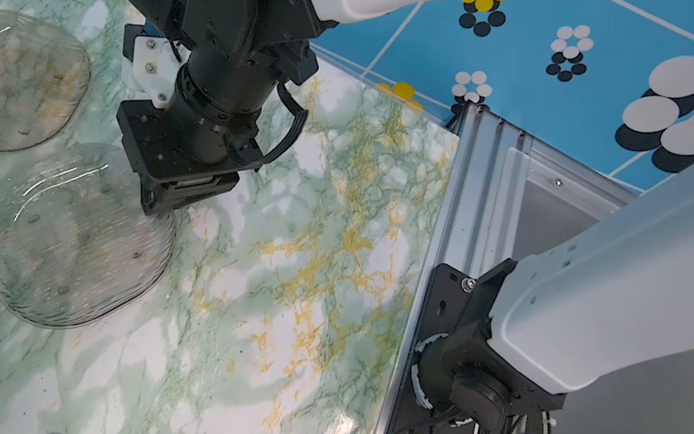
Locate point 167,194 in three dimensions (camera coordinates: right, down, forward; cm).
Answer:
(-12.3, -1.5, 29.3)

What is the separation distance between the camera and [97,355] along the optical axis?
0.330 meters

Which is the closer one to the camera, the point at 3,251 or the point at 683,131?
the point at 3,251

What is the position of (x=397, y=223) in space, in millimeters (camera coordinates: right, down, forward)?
(50, 5, 483)

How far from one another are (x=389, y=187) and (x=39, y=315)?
1.148ft

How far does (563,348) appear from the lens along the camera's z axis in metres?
0.266

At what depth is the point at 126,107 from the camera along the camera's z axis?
296 mm

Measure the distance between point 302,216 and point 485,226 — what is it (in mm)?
205

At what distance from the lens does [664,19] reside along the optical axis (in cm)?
45.9

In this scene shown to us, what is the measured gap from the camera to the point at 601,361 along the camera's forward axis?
25.6 centimetres

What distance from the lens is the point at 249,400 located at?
0.361m

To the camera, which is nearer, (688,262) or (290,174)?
(688,262)

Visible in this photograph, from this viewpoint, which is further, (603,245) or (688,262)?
(603,245)

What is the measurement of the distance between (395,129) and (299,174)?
0.135 metres

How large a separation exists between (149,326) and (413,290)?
249 millimetres

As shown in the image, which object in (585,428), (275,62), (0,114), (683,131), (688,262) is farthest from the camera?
(683,131)

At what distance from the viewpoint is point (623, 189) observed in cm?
62.0

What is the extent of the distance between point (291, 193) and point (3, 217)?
259 millimetres

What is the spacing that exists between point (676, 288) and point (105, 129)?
429 millimetres

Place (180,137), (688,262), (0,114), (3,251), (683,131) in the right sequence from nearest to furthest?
(688,262), (180,137), (3,251), (0,114), (683,131)

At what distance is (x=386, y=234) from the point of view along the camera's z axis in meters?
0.473

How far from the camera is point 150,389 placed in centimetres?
33.6

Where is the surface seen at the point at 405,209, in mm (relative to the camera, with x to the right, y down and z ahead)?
(58, -8, 494)
